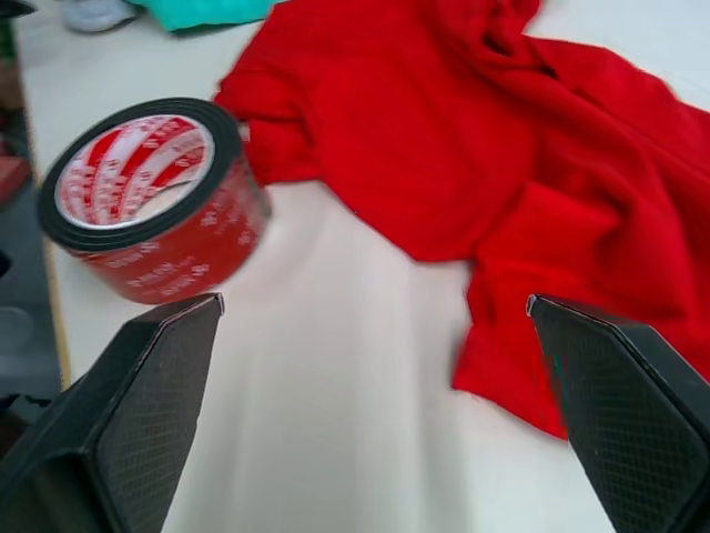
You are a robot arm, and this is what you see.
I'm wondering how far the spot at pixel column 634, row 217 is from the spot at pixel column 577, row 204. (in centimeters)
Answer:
2.2 centimeters
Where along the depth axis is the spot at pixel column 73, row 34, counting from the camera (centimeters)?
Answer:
41.1 centimeters
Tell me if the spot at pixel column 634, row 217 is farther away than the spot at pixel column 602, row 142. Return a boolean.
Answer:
false
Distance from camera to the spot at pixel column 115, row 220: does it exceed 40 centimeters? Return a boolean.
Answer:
false
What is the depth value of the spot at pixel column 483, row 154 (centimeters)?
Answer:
24.6 centimeters
